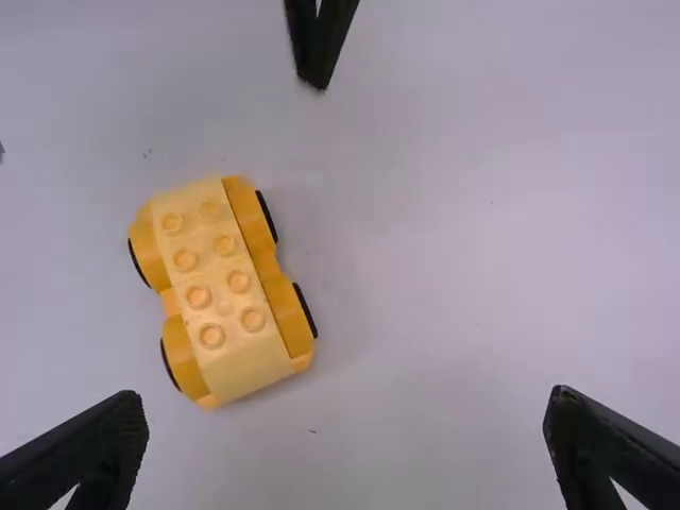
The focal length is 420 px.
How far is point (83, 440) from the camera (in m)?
0.074
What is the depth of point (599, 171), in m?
0.233
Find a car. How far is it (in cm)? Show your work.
Pixel: (222, 289)
Endpoints: (176, 189), (258, 390)
Size in pixels = sqrt((258 - 176)^2 + (390 - 189)^2) = 217 px
Actual size ≈ 8.8 cm
Depth = focal length * actual size / size in pixels = 420 * 8.8 / 217 = 17.0 cm
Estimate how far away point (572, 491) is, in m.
0.084
